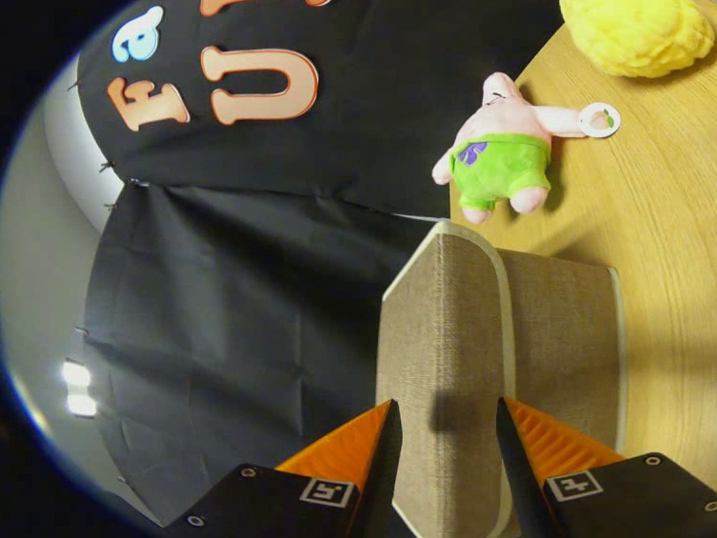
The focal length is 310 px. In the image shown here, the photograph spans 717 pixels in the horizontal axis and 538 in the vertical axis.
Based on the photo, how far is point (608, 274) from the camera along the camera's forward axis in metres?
0.213

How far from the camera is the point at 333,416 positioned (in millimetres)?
812

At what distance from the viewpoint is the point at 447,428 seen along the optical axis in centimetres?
13.9

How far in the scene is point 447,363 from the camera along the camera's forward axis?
0.500 ft

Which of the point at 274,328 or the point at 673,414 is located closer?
the point at 673,414

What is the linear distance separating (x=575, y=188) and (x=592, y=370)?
0.240 m

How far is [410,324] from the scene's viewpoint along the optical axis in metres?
0.218

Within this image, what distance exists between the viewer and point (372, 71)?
547mm

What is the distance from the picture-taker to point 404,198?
3.396ft

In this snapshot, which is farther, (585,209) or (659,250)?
(585,209)

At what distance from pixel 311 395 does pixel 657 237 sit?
0.889 metres

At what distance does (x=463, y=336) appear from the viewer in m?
0.159

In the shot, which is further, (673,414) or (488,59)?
(488,59)

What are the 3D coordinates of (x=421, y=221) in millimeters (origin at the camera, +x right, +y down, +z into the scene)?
(222, -199, 1102)

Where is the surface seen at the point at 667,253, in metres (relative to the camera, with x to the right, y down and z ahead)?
(0.240, -0.016, 0.157)

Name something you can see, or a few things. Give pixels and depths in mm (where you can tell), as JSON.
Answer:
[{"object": "storage box lid", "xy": [447, 365], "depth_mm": 152}, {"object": "knitted ball", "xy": [633, 21]}, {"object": "plush toy", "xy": [504, 151], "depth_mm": 297}, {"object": "table", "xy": [704, 203], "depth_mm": 117}]

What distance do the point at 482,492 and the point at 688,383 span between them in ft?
0.593

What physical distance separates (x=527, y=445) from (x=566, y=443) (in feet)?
0.049
